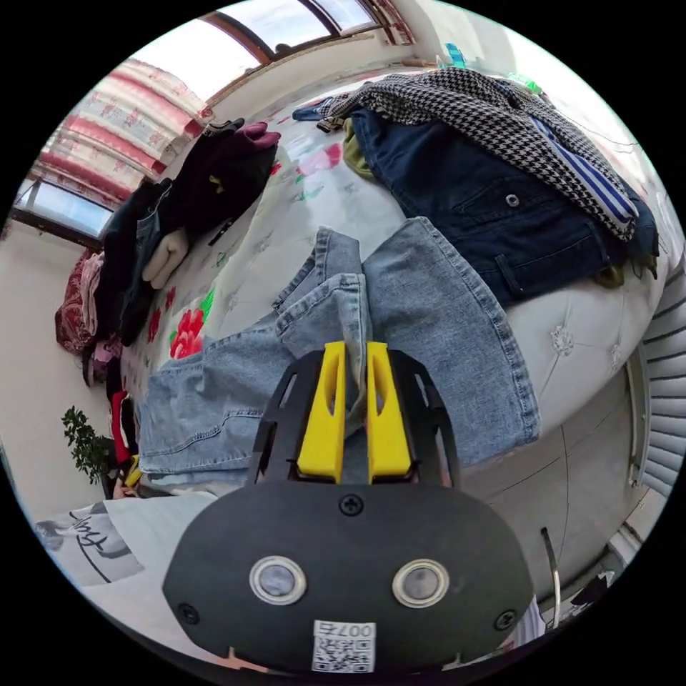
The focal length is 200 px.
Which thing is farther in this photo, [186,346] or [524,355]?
[186,346]

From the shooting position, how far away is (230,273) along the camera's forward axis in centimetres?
31.6

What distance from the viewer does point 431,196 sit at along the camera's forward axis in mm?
178

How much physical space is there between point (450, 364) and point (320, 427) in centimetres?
12.4

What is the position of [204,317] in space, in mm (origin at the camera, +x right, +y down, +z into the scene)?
(-269, -60, 325)

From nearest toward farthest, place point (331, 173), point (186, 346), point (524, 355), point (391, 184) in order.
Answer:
point (524, 355), point (391, 184), point (331, 173), point (186, 346)

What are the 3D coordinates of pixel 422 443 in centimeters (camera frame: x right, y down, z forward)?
(2.8, 3.4, 6.4)

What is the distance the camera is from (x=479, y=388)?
5.49 inches

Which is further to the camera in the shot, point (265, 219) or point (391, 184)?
point (265, 219)

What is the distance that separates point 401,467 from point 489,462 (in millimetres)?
162

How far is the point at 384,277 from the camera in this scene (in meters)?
0.173

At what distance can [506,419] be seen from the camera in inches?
4.93

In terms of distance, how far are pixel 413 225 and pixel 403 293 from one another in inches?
2.81

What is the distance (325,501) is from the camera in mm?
45

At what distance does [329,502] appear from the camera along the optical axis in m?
0.045

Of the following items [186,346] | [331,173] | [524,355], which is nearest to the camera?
[524,355]

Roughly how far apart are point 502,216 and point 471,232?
0.168 feet

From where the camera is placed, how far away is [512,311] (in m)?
0.152

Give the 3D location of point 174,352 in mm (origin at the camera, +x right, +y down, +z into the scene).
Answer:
(-402, 9, 368)

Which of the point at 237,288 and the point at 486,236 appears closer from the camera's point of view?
the point at 486,236

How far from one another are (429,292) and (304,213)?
24.5 centimetres

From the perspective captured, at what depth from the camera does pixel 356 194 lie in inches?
9.57

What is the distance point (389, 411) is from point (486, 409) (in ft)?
0.379
